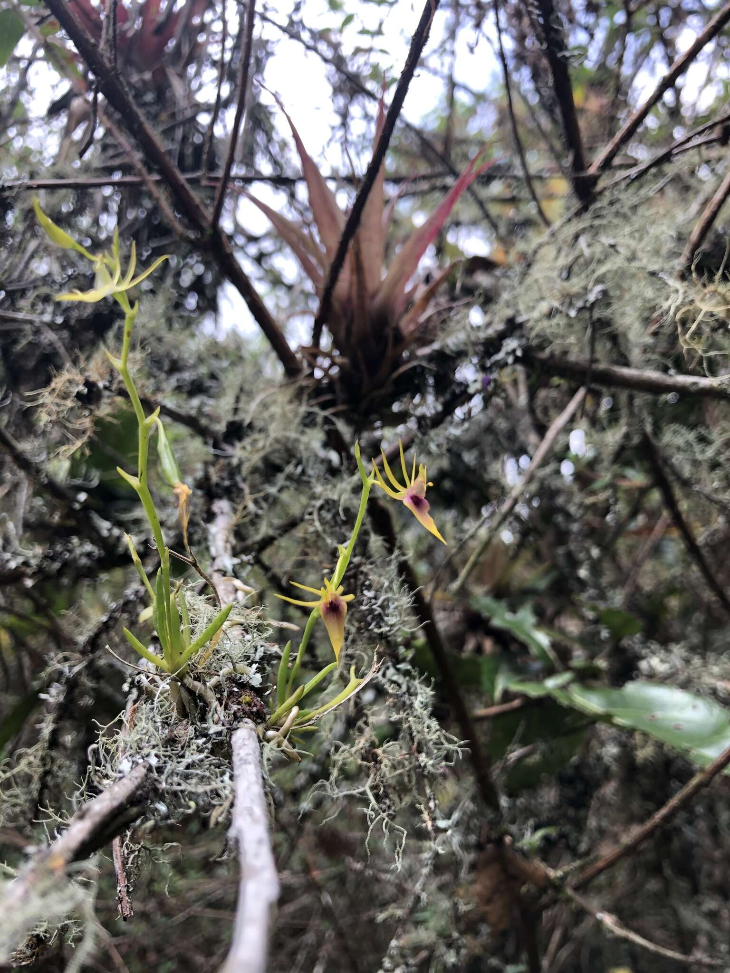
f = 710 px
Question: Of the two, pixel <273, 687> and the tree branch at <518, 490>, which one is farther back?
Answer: tree branch at <518, 490>

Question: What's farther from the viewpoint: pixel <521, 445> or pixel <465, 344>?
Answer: pixel <521, 445>

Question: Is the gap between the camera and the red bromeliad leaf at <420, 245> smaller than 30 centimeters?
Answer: no

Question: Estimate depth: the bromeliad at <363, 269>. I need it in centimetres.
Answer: 53.1

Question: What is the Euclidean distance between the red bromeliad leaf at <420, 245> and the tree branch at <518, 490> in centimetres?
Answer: 20.8

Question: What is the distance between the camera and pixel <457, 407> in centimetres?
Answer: 55.0

